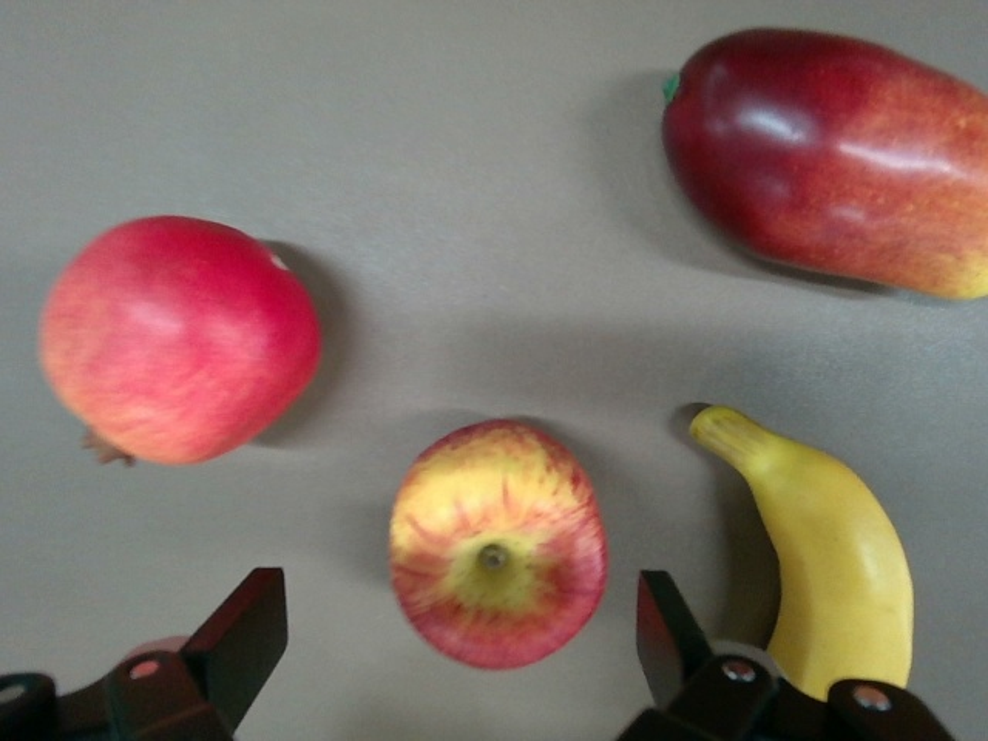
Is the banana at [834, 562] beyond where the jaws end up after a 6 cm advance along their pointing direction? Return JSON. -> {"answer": false}
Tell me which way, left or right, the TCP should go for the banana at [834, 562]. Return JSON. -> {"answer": "right"}
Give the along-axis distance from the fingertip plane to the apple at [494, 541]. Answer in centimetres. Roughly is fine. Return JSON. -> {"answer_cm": 1}
